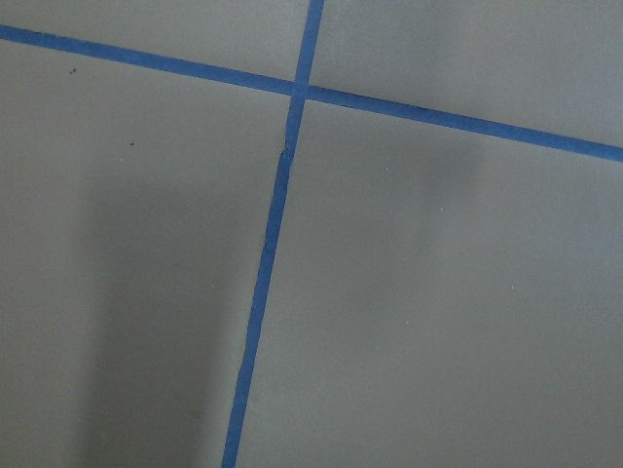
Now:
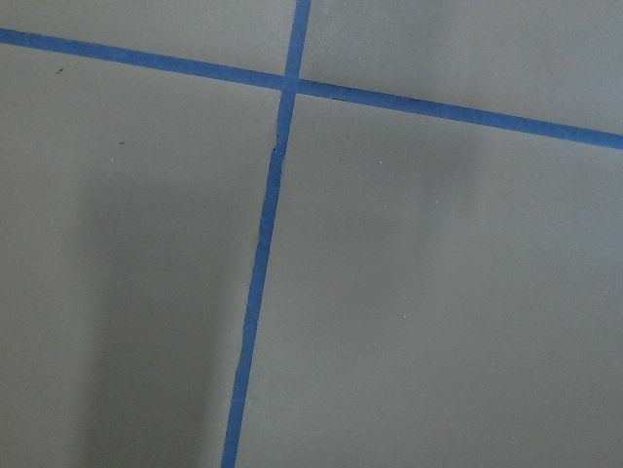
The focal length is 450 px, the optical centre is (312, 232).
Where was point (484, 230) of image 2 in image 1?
[487, 239]
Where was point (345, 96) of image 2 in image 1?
[353, 102]
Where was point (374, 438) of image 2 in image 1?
[373, 442]
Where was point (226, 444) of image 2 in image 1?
[226, 444]
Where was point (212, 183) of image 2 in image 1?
[220, 185]
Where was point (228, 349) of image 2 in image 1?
[231, 350]
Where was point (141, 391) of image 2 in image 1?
[144, 390]
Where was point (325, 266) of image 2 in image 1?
[330, 270]
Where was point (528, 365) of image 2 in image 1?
[528, 373]
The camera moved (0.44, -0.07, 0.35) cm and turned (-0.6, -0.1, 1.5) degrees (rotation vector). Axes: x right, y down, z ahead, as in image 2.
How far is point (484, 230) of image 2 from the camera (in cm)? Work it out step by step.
In image 1: (487, 239)
Lens distortion: small
With the camera's turn undone = (487, 239) rotated by (0.6, 0.1, -1.5) degrees = (488, 230)
Parallax in x = 488 - 484 = 4 px, too small to triangulate
Estimated depth ≈ 32.5 cm
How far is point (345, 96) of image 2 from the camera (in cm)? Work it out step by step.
In image 1: (353, 102)
Lens distortion: small
With the camera's turn undone = (353, 102) rotated by (0.6, 0.1, -1.5) degrees = (350, 96)
Parallax in x = 350 - 345 = 5 px, too small to triangulate
Estimated depth ≈ 31.7 cm
